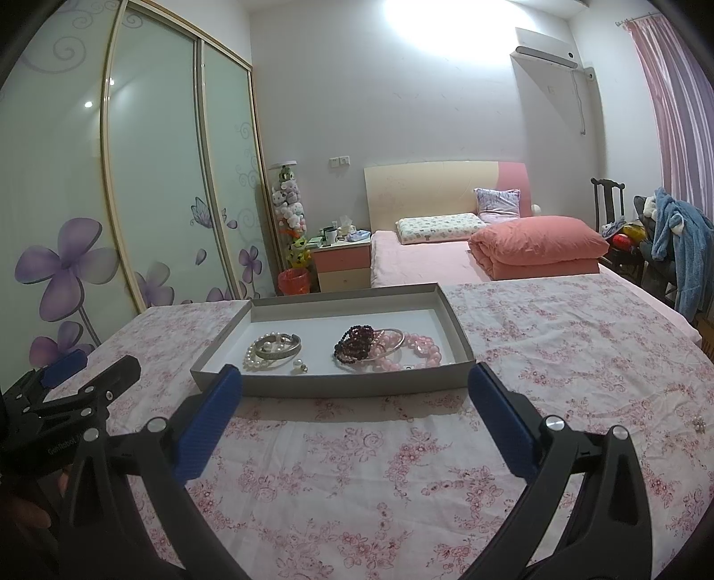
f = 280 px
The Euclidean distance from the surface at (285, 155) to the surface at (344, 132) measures 54 centimetres.
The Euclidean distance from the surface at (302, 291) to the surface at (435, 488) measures 202 centimetres.
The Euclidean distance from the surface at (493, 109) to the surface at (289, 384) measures 262 centimetres.
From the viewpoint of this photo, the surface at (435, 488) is 16 centimetres away.
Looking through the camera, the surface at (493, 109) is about 180 centimetres away.
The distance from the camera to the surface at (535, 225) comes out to 113 centimetres.
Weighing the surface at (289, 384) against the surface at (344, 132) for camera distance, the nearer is the surface at (289, 384).
